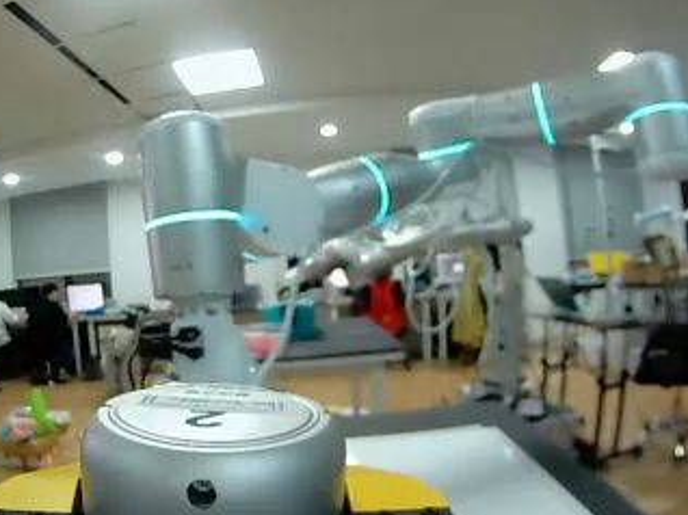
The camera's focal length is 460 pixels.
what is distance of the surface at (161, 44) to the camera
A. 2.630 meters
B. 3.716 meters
A

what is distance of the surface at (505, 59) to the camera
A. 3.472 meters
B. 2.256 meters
A

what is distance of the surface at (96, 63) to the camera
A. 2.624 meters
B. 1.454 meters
A

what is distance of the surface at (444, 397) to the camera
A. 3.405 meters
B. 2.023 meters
A

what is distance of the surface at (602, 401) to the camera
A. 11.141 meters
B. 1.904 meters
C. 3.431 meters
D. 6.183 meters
B

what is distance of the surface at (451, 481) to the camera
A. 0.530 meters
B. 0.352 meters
A

